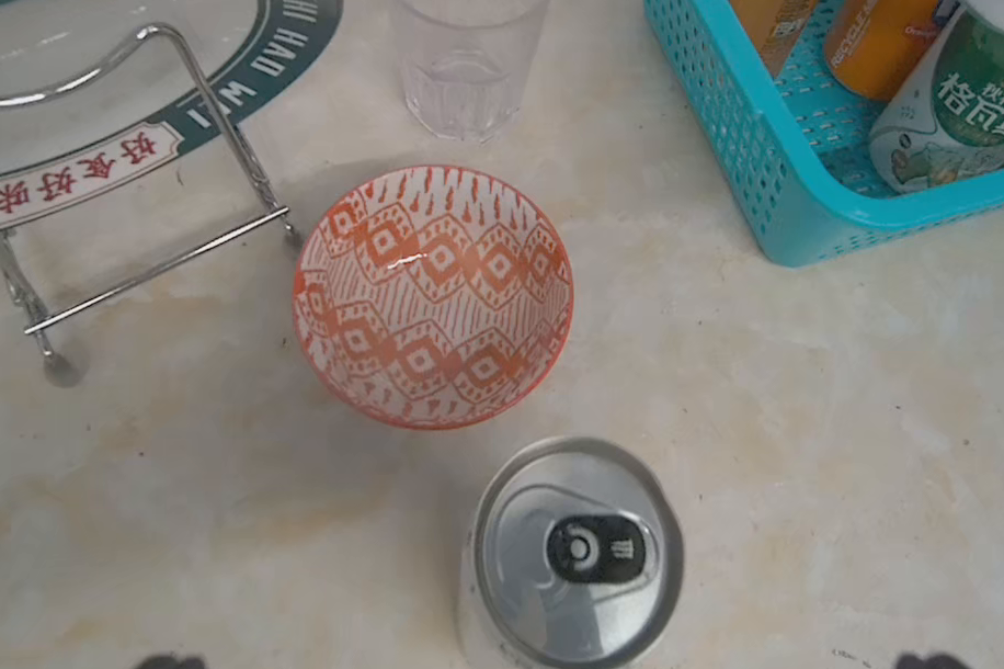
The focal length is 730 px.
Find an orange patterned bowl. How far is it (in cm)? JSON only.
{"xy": [432, 298], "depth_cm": 34.9}
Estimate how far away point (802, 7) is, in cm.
37.8
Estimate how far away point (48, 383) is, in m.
0.321
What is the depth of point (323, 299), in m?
0.313
